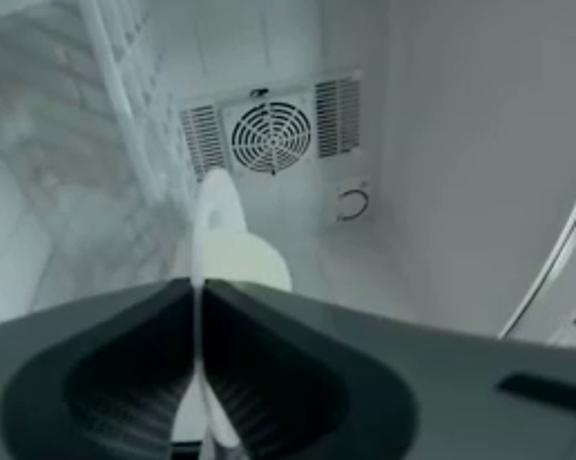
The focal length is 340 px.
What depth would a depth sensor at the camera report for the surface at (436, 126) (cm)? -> 28.3
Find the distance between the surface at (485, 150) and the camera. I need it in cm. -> 24.0
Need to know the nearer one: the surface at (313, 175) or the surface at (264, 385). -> surface at (264, 385)
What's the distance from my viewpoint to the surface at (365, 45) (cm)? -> 28.6
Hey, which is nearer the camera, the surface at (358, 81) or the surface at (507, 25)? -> surface at (507, 25)
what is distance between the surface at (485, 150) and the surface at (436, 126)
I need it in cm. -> 5.6
